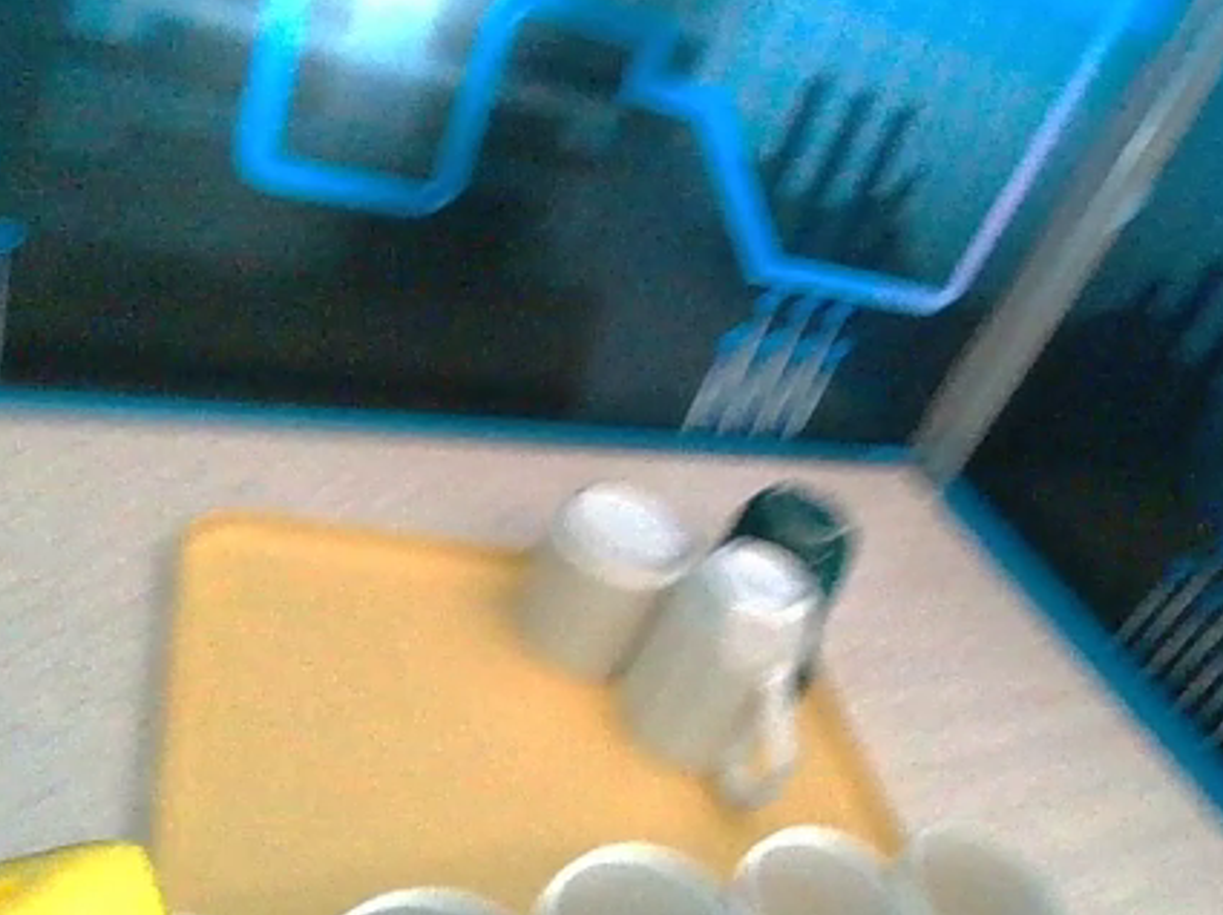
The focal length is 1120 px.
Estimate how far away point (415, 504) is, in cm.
69.7
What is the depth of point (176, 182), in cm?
61.4
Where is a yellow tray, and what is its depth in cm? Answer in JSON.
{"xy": [366, 732], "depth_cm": 53.7}
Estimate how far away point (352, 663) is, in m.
0.57
